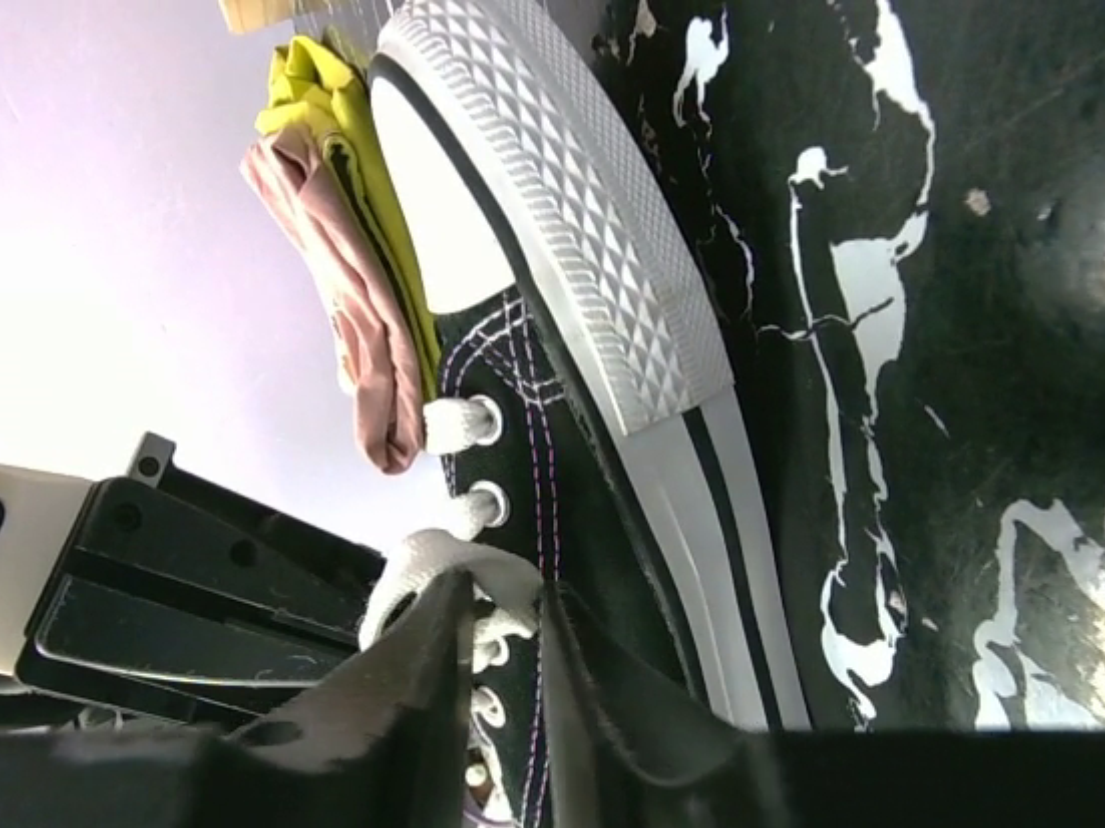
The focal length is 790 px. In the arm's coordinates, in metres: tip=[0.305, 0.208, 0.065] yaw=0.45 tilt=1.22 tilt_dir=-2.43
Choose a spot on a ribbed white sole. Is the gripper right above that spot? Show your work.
Ribbed white sole: at (542, 181)
Going straight down, the gripper lands at: (517, 585)
Offset right in the image ≈ -0.045 m (as if seen from straight overhead; perspective puts the point's pixel right of the landing spot)
Offset up in the image ≈ 0.052 m
Image right, in the arm's axes = (cos(yaw), sin(yaw)) = (cos(0.45), sin(0.45)) = (0.900, 0.435)
Image up, in the arm's axes = (-sin(yaw), cos(yaw)) = (-0.435, 0.900)
Move = offset right × image right + offset up × image up = -0.045 × (0.900, 0.435) + 0.052 × (-0.435, 0.900) = (-0.063, 0.027) m
New position = tip + move = (0.305, 0.208) + (-0.063, 0.027) = (0.242, 0.235) m
Distance to move = √((-0.063)² + 0.027²) = 0.069 m
Lined up (within 0.02 m)? 0.069 ≥ 0.02, so no
